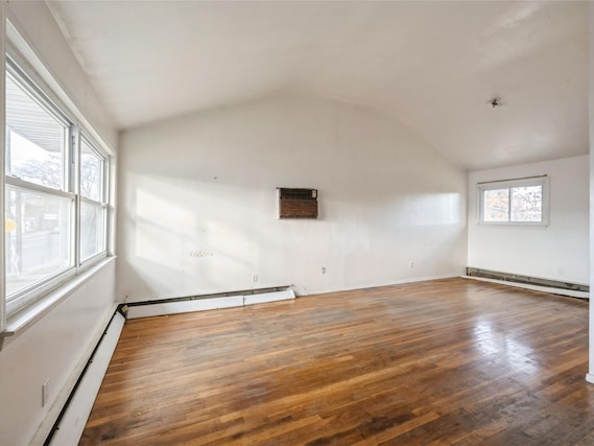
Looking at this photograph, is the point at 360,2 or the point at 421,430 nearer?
the point at 421,430

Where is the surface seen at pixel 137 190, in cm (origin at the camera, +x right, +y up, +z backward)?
(-227, 45, -360)

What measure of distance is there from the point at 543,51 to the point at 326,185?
10.4 feet

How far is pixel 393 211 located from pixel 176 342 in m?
4.54

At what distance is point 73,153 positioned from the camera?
2.00 meters

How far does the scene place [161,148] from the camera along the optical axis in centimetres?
369

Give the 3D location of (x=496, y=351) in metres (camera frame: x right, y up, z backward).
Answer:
(1.99, -1.29, -2.75)

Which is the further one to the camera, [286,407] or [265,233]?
[265,233]

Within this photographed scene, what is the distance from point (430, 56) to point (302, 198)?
2.61m

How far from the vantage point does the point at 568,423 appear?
181cm

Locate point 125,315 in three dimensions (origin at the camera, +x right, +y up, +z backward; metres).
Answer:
(-2.26, -1.22, -3.35)

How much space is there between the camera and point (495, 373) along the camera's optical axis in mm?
2353

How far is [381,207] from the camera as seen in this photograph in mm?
5423

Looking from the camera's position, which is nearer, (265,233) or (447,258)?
(265,233)

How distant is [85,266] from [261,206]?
2518 mm

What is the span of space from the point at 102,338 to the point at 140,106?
2530 millimetres

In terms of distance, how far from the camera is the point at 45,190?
60.0 inches

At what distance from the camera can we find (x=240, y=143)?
4.18 meters

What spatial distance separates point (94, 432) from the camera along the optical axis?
1546mm

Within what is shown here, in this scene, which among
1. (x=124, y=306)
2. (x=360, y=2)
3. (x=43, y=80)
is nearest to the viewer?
(x=43, y=80)

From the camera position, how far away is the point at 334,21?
2.62 metres

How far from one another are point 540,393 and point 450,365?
58 cm

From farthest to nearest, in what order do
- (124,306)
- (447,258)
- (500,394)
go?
(447,258) → (124,306) → (500,394)
